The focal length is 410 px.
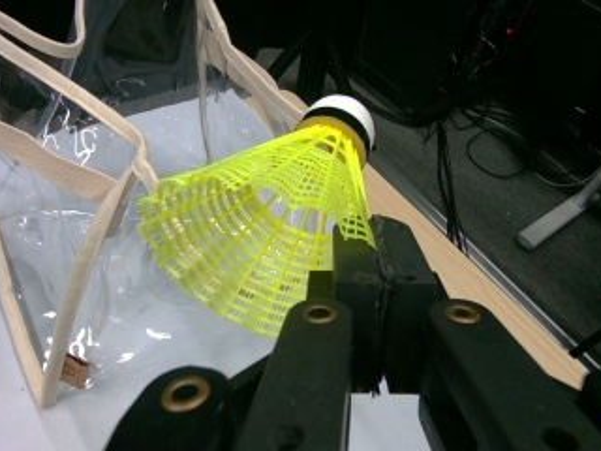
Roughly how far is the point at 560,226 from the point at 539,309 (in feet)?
1.203

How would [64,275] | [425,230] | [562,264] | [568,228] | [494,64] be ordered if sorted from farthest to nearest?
[494,64], [568,228], [562,264], [425,230], [64,275]

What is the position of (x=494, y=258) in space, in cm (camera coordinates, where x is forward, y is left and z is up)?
(127.5, -63.1, -10.7)

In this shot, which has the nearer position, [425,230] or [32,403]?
[32,403]

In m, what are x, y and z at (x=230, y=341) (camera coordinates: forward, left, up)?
(0.362, 0.061, -0.101)

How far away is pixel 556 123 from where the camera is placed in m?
1.504

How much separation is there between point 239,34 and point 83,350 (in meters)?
1.465

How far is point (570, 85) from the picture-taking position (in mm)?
1408

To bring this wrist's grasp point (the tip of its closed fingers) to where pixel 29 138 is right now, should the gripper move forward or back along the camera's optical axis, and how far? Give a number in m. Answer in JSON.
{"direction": "forward", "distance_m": 0.154}

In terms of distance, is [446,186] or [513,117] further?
[513,117]

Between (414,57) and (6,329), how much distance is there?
5.077 ft

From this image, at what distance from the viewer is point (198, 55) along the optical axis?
0.361m

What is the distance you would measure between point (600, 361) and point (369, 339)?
4.464 ft

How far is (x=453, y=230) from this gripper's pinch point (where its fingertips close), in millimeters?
1298

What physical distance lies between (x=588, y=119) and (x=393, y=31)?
0.923 metres

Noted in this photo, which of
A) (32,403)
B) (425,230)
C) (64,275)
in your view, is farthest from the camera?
(425,230)

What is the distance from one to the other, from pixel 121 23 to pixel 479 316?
1.252 ft

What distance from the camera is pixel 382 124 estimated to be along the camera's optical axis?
163.8 cm

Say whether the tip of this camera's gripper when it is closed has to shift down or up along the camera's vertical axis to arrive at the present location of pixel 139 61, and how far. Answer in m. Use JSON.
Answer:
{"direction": "up", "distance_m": 0.161}

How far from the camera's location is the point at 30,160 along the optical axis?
0.274 m

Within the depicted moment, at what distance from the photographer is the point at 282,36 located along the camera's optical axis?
5.375 feet

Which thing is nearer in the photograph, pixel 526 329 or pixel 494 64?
pixel 526 329

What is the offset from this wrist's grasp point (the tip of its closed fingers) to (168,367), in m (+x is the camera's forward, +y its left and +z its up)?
(0.231, 0.125, -0.110)

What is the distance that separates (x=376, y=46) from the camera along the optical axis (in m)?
1.614

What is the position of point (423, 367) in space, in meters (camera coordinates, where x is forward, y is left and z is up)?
(0.075, -0.023, -0.027)

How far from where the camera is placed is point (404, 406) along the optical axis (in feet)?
1.117

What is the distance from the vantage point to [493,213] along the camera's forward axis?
1401 millimetres
